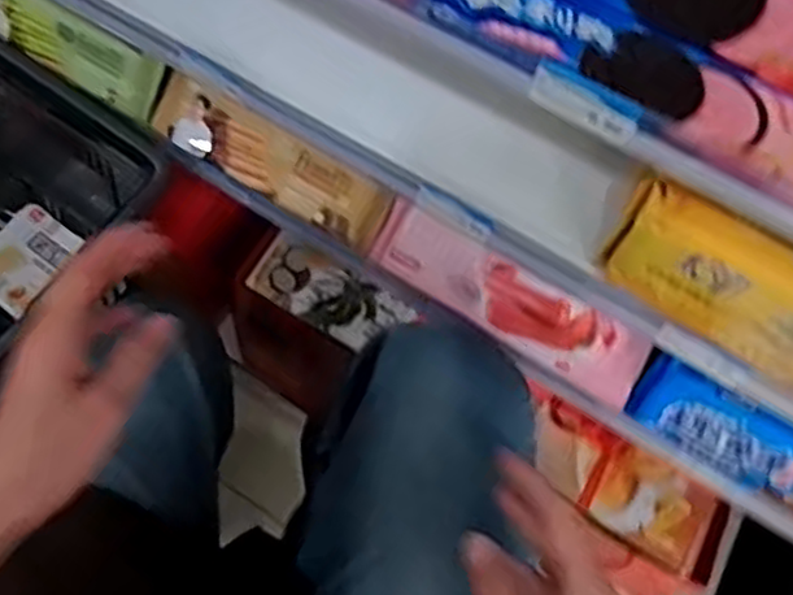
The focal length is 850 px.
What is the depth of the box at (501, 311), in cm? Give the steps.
Edge pixels: (385, 224), (638, 379)
Actual span ≈ 22.2 cm
Span in the image = √((638 − 385)² + (379 − 224)²) = 297 px
Depth = focal length × actual span ÷ span in the image = 850 × 22.2 ÷ 297 = 63.5 cm
